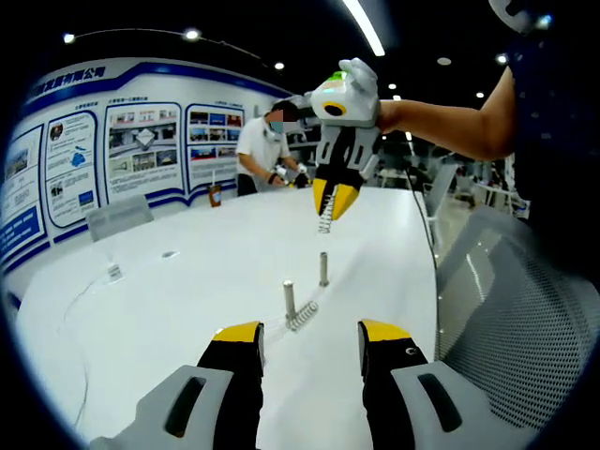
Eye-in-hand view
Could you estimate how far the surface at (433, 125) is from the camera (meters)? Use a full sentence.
In this image, the depth of the surface at (433, 125) is roughly 0.231m.
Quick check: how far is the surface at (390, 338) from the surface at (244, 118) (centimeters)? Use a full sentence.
The distance of the surface at (390, 338) from the surface at (244, 118) is about 308.5cm.
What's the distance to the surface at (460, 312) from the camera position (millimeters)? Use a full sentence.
From the lens, the surface at (460, 312) is about 214mm away.
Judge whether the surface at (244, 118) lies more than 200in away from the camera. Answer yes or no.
no
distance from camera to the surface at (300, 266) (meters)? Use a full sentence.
Relative to the camera, the surface at (300, 266) sits at a depth of 0.388m.
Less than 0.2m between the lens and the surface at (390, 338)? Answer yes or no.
yes
